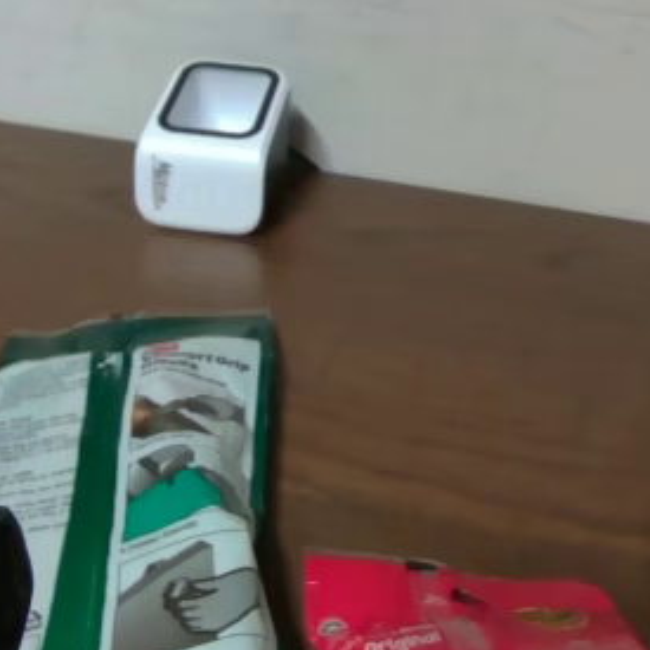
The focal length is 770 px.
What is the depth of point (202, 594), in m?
0.242
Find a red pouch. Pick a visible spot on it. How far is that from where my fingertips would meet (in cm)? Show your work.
Where the fingertips would meet: at (400, 569), depth: about 9.5 cm
Red pouch: at (443, 644), depth: about 23.0 cm
Ahead = object depth - fingertip depth = 23.0 - 9.5 = 13.5 cm
Right of the fingertips: about 1.3 cm
Down from the fingertips: about 7.2 cm
Straight-line distance = sqrt(ahead^2 + right^2 + down^2) = sqrt(13.5^2 + 1.3^2 + 7.2^2) = 15.4 cm
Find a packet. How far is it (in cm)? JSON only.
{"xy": [121, 424], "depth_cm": 31.8}
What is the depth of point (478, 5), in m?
0.556
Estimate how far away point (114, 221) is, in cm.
53.3
